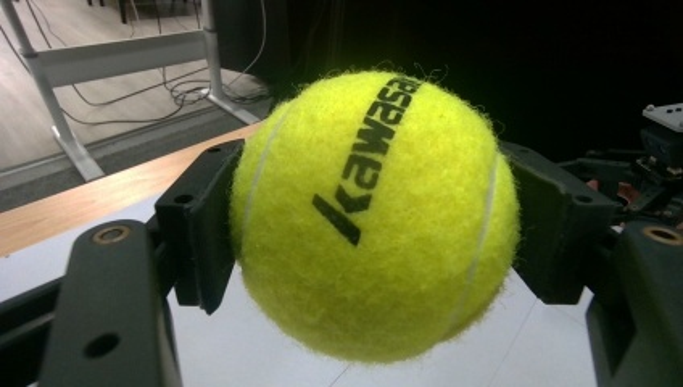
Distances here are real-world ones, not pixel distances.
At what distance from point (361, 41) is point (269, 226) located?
1.602 metres

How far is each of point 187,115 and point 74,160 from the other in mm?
627

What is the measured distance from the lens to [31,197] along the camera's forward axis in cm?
132.1

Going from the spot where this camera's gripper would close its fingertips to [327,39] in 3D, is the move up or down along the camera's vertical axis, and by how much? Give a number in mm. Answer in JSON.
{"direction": "up", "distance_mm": 700}

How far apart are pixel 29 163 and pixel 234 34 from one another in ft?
3.793

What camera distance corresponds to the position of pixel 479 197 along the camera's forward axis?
0.070 metres

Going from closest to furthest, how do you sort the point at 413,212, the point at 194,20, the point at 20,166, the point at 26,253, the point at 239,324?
the point at 413,212 → the point at 239,324 → the point at 26,253 → the point at 20,166 → the point at 194,20

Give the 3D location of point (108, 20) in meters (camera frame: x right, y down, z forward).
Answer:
(-1.900, -1.418, 2.832)

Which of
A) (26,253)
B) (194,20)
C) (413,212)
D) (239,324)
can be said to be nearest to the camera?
(413,212)

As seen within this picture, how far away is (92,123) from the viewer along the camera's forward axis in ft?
5.792

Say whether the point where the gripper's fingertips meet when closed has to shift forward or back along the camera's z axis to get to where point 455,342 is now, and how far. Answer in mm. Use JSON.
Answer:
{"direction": "forward", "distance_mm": 202}

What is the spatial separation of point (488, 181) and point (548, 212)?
0.071 ft

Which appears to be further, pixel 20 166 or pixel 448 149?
pixel 20 166

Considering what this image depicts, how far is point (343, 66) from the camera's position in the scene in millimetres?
1607

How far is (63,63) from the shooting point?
4.643ft

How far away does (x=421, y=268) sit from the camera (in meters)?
0.067

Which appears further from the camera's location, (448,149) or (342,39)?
(342,39)

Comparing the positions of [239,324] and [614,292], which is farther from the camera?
[239,324]

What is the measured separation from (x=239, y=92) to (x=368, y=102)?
2.309 meters

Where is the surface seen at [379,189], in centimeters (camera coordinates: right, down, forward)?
(0.7, -0.1, 6.8)

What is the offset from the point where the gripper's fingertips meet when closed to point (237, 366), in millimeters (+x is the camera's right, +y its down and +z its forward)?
(-85, 139, 162)

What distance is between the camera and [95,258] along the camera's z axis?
6.5 centimetres

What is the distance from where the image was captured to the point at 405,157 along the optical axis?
6.9 centimetres

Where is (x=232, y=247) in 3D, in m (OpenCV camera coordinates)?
(-0.028, 0.014, 0.089)

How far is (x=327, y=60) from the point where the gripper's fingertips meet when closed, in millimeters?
1658

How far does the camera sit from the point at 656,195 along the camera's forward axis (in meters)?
0.325

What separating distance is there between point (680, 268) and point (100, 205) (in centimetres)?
50.9
